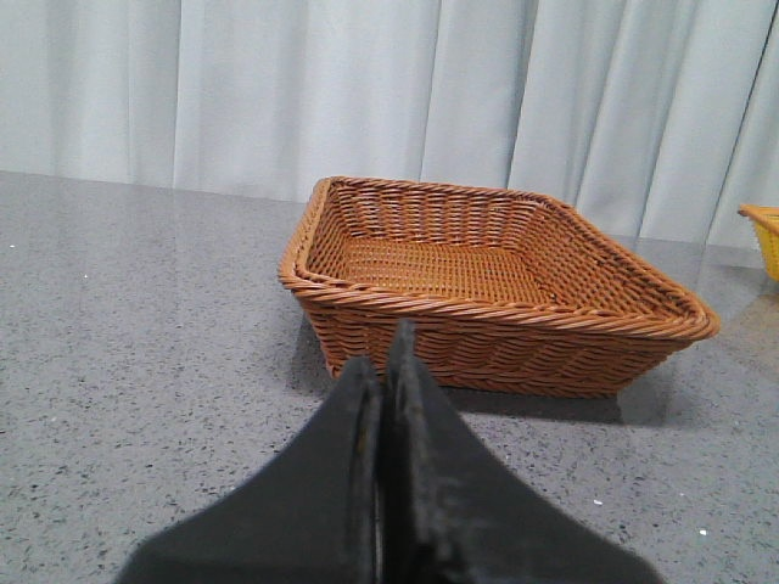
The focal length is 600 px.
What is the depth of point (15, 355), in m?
0.337
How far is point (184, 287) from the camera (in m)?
0.460
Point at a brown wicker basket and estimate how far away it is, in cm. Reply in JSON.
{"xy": [487, 321], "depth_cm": 30.0}
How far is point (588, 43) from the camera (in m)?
0.733
